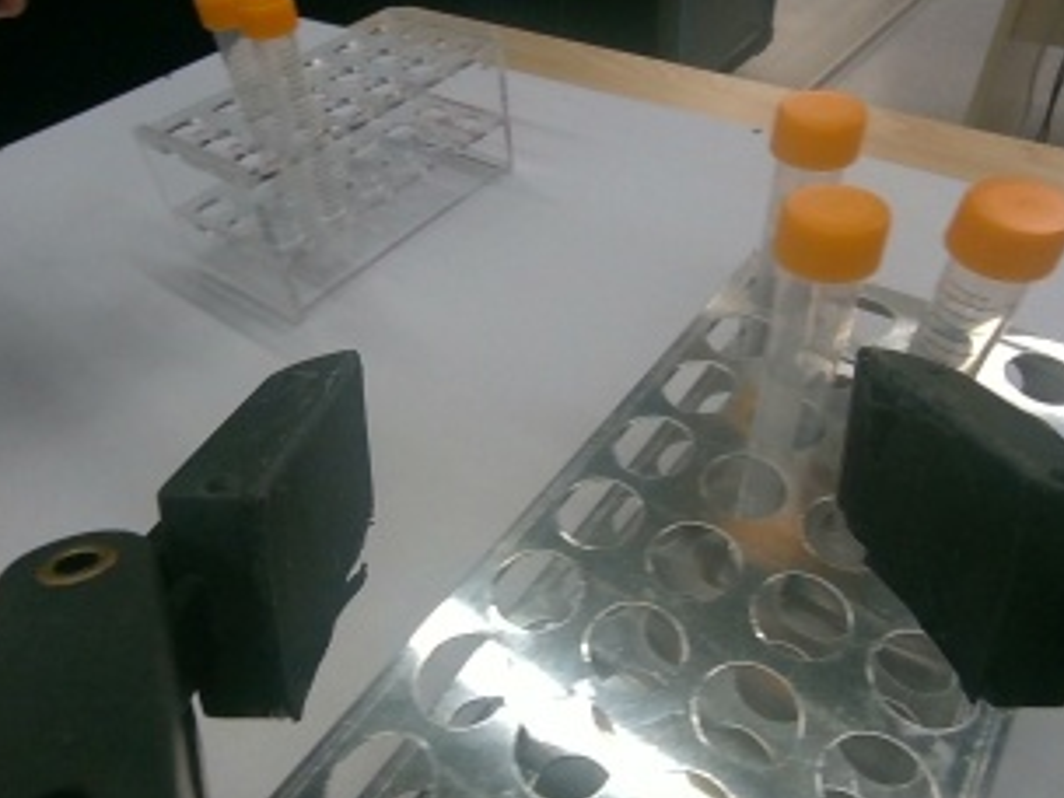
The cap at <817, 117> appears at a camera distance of 0.17 m.
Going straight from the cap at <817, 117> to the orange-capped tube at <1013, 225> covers 0.05 m.
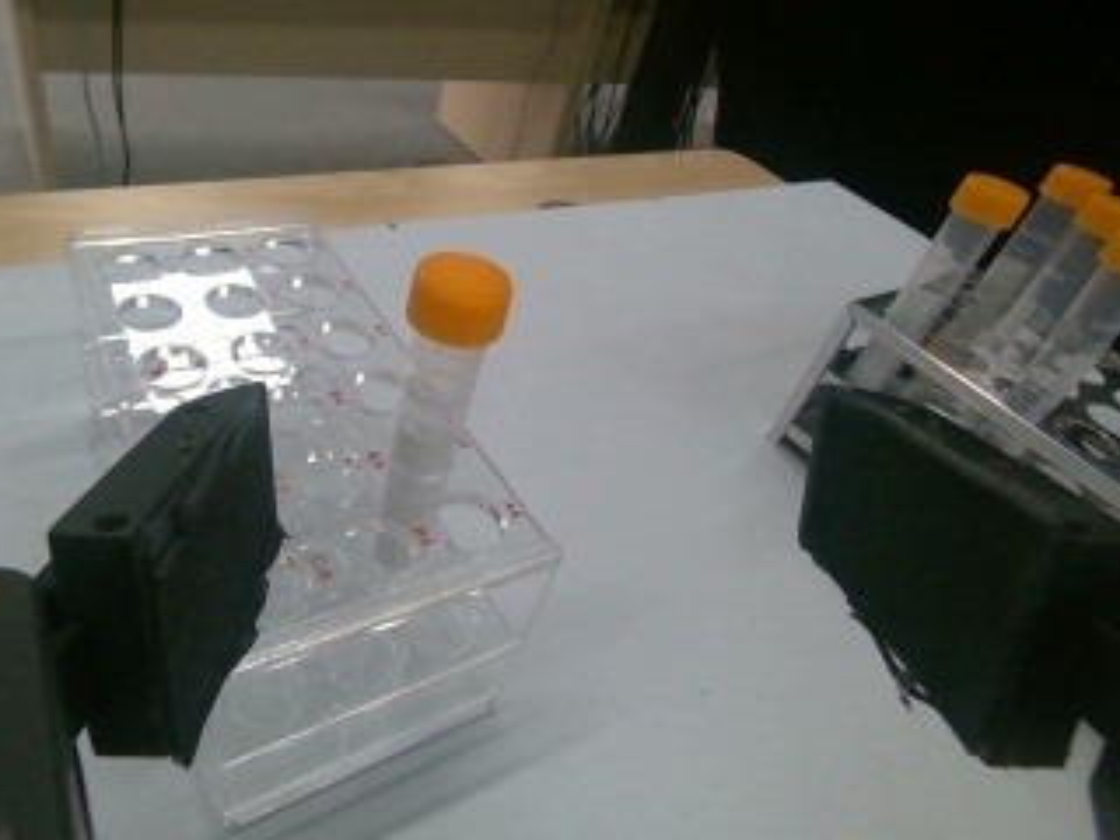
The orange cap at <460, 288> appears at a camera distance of 0.15 m.
